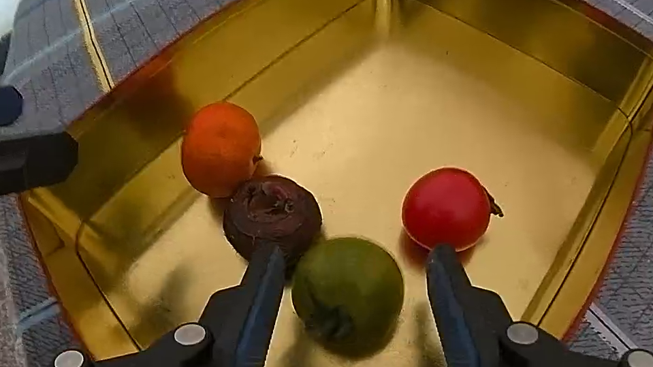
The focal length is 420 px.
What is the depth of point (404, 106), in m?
0.20
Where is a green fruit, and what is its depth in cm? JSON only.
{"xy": [347, 295], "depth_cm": 12.3}
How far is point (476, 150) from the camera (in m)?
0.18
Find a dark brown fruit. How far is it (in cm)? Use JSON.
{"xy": [272, 213], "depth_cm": 14.5}
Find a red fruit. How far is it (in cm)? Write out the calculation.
Position in the image: (446, 208)
Edge pixels: (414, 243), (478, 180)
Size in pixels = sqrt((478 - 414)^2 + (243 - 180)^2) = 90 px
Real size ≈ 3.2 cm
Distance from the camera = focal length * real size / size in pixels = 420 * 3.2 / 90 = 14.9 cm
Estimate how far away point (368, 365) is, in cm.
13.2
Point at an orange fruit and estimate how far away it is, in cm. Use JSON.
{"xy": [219, 148], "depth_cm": 14.9}
